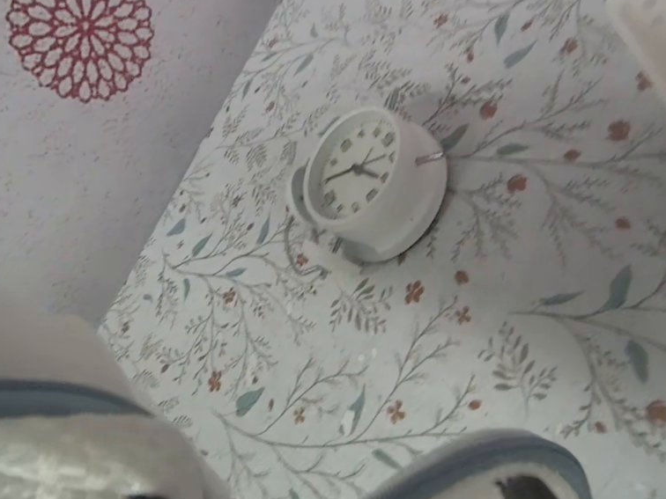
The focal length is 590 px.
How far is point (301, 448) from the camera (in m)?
0.438
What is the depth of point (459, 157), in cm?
47.5
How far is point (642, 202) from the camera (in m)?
0.366
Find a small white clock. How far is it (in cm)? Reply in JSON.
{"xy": [367, 181], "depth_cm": 46.3}
